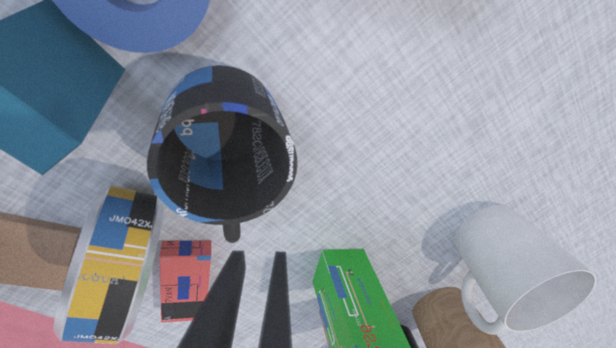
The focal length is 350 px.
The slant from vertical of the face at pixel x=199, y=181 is 2°.
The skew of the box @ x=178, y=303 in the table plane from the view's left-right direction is 78°.
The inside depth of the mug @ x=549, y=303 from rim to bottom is 7.6 cm.
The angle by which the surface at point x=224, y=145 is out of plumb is 90°.
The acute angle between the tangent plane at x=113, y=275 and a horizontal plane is 42°.
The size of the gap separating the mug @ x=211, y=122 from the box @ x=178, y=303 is 4.1 cm.
